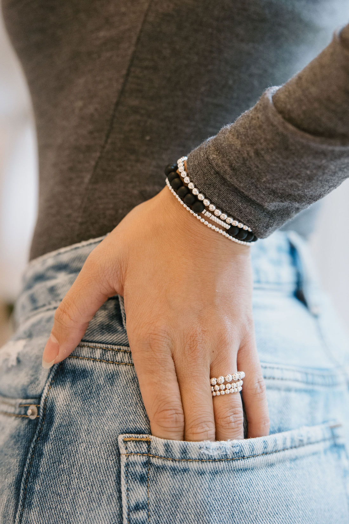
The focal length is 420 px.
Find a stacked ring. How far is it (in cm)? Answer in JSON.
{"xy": [228, 386], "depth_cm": 23.5}
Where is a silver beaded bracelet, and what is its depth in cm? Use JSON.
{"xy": [210, 209], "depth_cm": 23.2}
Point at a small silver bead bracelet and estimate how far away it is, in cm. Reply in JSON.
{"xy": [203, 220], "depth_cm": 23.5}
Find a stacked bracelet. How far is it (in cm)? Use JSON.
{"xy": [204, 206], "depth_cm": 23.3}
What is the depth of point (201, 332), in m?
0.231
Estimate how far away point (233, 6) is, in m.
0.264
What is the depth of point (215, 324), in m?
0.235
